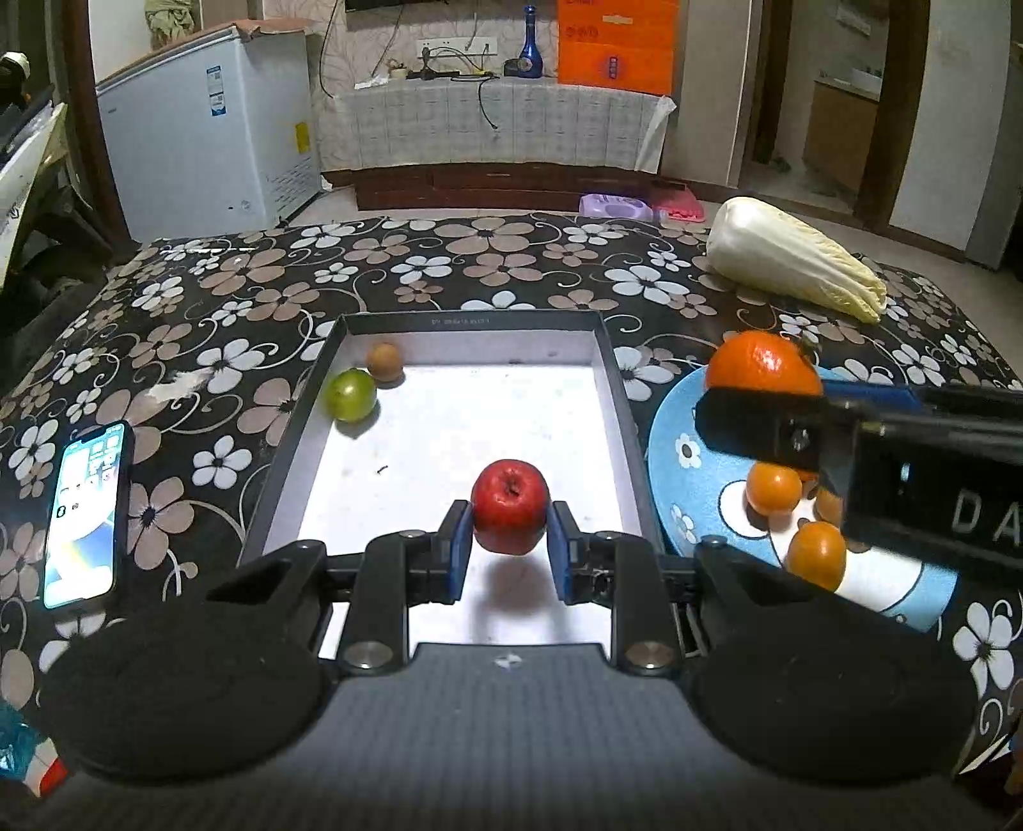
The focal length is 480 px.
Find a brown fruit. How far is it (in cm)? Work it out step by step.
Position in the image: (385, 362)
Edges: (379, 342), (389, 382)
Span in pixels = √((389 - 379)² + (382 - 342)²) = 41 px
True span ≈ 2.7 cm
Depth = focal length · true span / span in pixels = 480 · 2.7 / 41 = 31.6 cm
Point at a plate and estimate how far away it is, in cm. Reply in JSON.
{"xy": [697, 473], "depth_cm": 25.0}
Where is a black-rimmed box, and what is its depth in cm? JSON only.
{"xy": [448, 448], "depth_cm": 27.2}
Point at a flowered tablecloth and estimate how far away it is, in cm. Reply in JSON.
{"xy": [448, 269], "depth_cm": 43.8}
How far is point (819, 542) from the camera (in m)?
0.180
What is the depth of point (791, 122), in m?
2.571
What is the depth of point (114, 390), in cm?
31.0
